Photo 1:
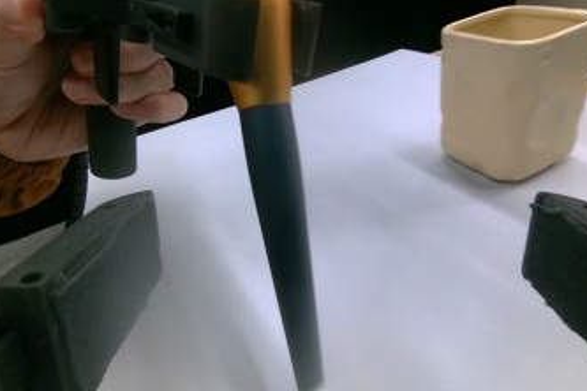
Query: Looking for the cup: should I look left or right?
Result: right
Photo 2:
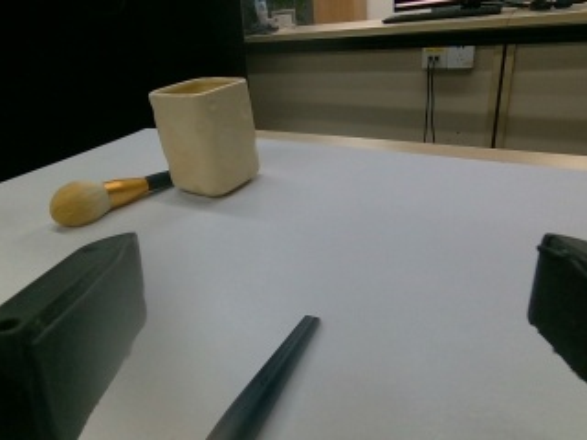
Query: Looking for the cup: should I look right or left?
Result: left
